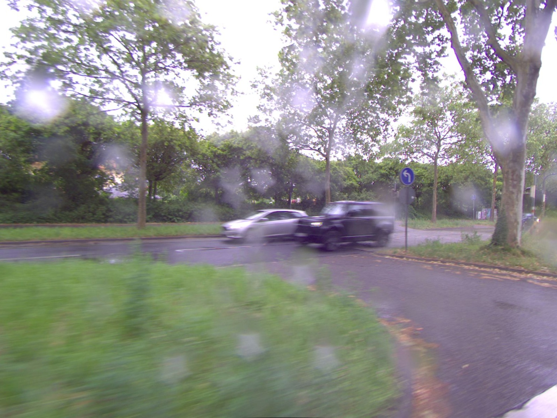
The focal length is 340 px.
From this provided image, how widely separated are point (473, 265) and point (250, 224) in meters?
9.08

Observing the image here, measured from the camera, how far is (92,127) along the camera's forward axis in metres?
20.7

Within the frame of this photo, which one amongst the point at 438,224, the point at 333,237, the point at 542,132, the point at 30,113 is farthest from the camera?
the point at 542,132

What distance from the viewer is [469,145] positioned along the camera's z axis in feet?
107

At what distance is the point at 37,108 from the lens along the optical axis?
1541 cm

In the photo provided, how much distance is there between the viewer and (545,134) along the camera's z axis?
1591 inches

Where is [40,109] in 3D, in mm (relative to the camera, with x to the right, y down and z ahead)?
(-10744, -4308, 15792)

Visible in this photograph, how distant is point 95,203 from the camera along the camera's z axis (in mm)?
21618

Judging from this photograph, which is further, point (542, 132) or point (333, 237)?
point (542, 132)

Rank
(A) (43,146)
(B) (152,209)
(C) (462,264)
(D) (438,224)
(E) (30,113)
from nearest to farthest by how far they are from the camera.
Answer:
(C) (462,264) → (E) (30,113) → (A) (43,146) → (B) (152,209) → (D) (438,224)

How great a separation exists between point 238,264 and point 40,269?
2.98 m

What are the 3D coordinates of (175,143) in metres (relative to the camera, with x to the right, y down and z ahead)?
(-6.89, -4.26, 23.34)

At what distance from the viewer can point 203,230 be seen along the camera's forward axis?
17245mm

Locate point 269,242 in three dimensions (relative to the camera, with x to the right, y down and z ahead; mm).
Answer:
(-369, 1351, 14320)

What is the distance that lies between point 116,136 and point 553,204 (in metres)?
73.4

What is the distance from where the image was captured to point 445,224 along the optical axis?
91.6ft

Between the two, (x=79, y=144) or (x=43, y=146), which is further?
(x=79, y=144)

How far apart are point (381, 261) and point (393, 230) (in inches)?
235

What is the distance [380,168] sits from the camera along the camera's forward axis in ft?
102

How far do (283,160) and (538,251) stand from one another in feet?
65.1

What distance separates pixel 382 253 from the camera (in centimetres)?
1149

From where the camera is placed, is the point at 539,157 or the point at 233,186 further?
the point at 539,157

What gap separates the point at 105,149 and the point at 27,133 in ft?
12.5
